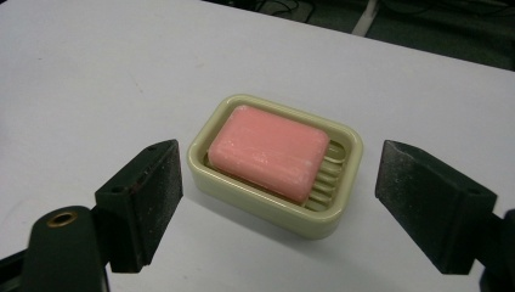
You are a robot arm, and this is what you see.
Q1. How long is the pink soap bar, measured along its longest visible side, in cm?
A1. 7.5cm.

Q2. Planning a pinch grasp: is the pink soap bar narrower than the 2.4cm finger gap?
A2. No.

